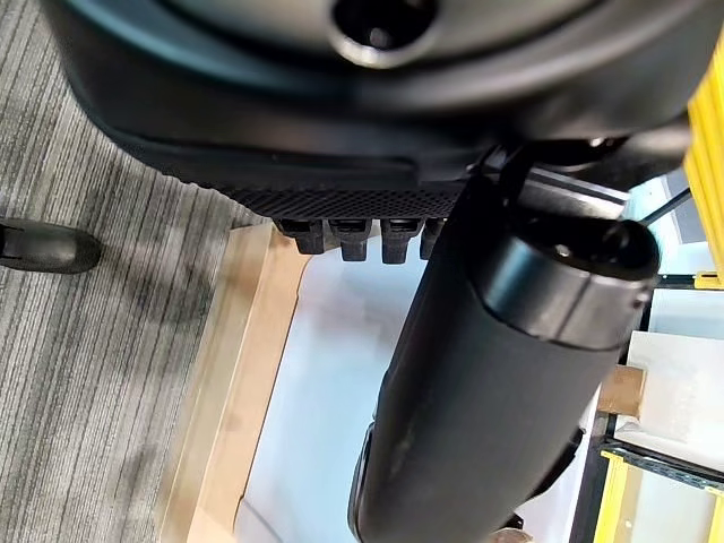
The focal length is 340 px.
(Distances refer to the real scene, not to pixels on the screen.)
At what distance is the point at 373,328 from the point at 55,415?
1.599ft

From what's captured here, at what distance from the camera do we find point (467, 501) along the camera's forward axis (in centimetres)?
8.1

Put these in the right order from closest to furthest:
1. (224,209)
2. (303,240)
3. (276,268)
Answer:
(303,240) → (276,268) → (224,209)

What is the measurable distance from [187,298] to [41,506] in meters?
0.35

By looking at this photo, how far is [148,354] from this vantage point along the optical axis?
1.780ft

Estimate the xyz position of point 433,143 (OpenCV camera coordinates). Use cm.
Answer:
(0.8, -2.1, 5.2)

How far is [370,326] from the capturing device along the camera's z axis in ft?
1.21

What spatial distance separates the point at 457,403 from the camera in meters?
0.07

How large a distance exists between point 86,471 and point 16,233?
352mm

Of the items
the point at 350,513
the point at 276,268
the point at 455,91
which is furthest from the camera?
the point at 276,268

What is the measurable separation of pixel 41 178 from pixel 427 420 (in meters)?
0.62

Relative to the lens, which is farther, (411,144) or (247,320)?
(247,320)

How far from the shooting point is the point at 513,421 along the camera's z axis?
0.07 meters

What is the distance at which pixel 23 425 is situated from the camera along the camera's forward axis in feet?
1.51

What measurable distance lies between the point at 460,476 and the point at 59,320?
2.005 ft

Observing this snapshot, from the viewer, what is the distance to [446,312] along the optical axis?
0.07 meters

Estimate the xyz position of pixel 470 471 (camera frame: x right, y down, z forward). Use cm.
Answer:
(2.0, 4.1, 7.6)

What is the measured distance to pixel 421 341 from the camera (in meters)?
0.07

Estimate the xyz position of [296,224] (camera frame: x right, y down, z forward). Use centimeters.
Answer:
(-3.3, -2.4, 13.7)

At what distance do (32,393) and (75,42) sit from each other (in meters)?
0.63

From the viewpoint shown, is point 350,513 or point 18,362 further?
point 18,362

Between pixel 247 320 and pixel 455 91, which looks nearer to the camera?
pixel 455 91

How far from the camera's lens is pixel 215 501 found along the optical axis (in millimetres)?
463
